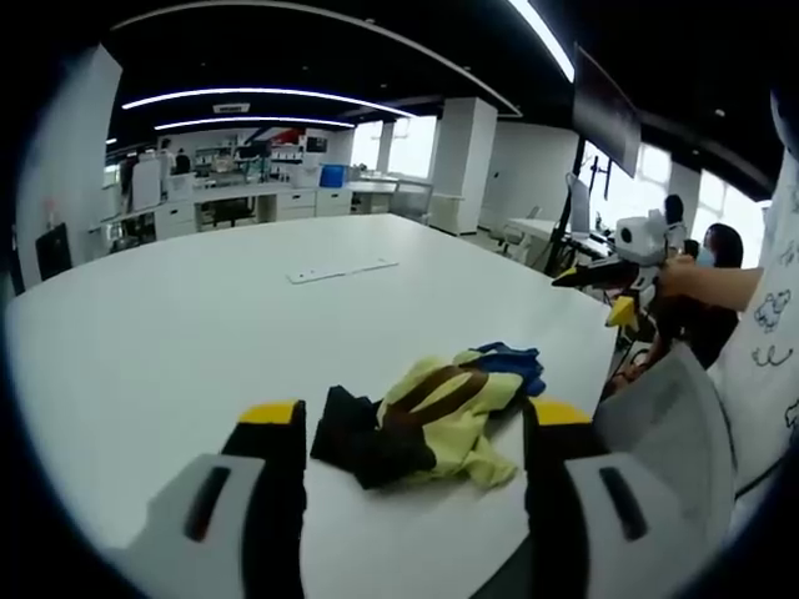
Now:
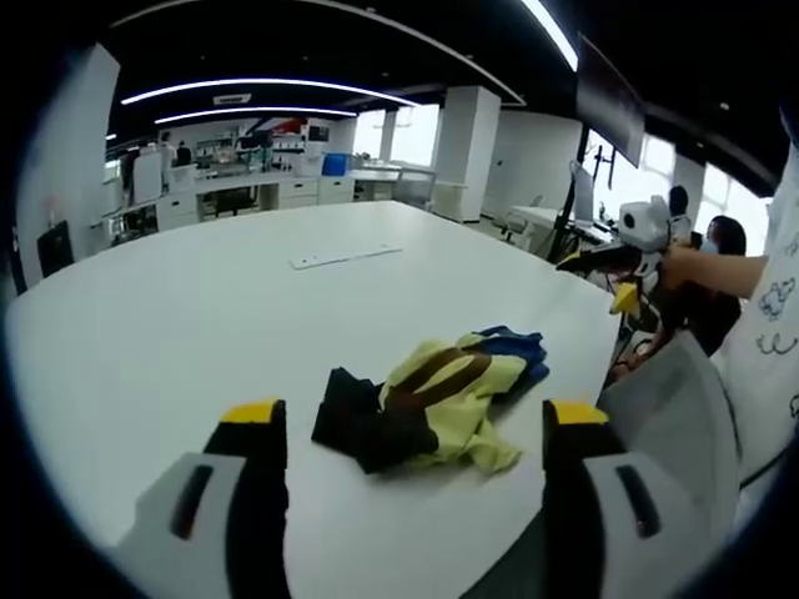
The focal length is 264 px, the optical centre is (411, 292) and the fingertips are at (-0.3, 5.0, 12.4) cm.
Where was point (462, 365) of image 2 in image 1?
[459, 382]
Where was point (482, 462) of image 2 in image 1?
[479, 477]
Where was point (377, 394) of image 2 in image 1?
[375, 412]
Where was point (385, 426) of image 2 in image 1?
[384, 443]
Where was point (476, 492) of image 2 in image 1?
[473, 506]
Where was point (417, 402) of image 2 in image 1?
[414, 420]
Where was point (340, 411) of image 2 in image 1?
[338, 428]
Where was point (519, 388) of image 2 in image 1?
[516, 404]
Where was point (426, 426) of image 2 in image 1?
[423, 443]
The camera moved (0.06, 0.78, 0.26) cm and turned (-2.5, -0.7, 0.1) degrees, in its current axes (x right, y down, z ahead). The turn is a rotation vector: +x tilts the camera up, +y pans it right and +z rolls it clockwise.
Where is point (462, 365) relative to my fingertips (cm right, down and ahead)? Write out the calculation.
In image 1: (459, 382)
Lens distortion: small
Corrected for the turn = (459, 382) rotated by (2.5, 0.7, -0.1) degrees = (462, 369)
Parallax in y = 369 - 365 = 4 px, too small to triangulate
Depth ≈ 26.9 cm
Right of the camera ≈ 5.4 cm
Down from the camera ≈ 7.7 cm
Offset = (right, down, depth) - fingertips = (5.4, 7.7, 26.9) - (-0.3, 5.0, 12.4) = (5.7, 2.7, 14.5) cm
Would closing now pinch that exact spot? no
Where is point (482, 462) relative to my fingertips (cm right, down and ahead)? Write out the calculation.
In image 1: (479, 477)
Lens distortion: too large to triangulate
Depth ≈ 20.3 cm
Right of the camera ≈ 6.7 cm
Down from the camera ≈ 16.0 cm
Offset = (right, down, depth) - fingertips = (6.7, 16.0, 20.3) - (-0.3, 5.0, 12.4) = (7.0, 11.0, 7.9) cm
Would closing now pinch that exact spot? no
